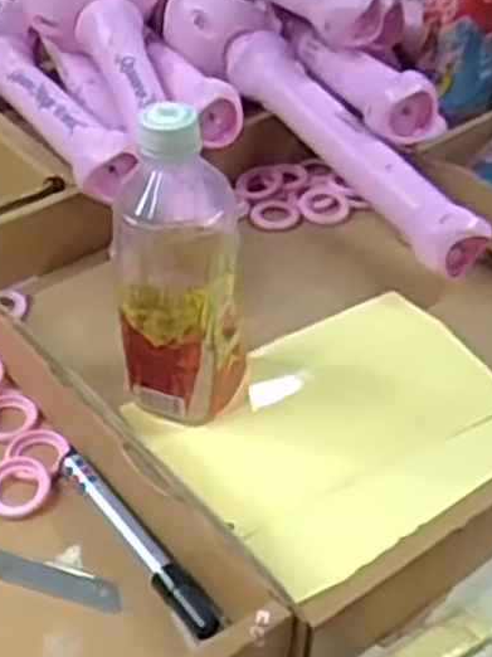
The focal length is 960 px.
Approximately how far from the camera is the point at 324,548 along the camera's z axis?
0.508 meters

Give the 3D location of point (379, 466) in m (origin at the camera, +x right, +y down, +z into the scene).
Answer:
(0.075, 0.079, 0.554)

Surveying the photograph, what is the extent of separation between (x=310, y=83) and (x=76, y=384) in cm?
33.5

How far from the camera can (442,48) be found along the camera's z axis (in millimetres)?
762

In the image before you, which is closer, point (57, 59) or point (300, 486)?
point (300, 486)

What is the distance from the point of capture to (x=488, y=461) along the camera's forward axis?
565 millimetres

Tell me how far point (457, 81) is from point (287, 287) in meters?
0.248

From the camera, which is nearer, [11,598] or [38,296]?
[11,598]

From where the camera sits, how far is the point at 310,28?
0.772 m

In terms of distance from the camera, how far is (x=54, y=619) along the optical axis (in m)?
0.464

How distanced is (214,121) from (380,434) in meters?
0.275

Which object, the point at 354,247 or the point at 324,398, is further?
the point at 354,247

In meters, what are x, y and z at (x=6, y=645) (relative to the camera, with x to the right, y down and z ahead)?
(-0.116, 0.154, 0.454)

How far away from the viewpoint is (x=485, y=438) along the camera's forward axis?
574mm

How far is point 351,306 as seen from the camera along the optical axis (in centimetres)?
67.0

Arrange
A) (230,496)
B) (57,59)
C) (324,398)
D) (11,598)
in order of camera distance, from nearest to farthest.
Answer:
(11,598)
(230,496)
(324,398)
(57,59)

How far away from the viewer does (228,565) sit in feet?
1.457

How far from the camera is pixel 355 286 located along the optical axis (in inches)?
26.67

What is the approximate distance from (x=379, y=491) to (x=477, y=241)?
0.645 ft

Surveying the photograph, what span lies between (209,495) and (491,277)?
283 millimetres

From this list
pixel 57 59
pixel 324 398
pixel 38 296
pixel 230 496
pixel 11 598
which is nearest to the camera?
pixel 11 598

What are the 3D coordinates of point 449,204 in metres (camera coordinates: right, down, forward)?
(0.132, -0.080, 0.646)

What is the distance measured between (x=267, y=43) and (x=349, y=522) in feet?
1.313
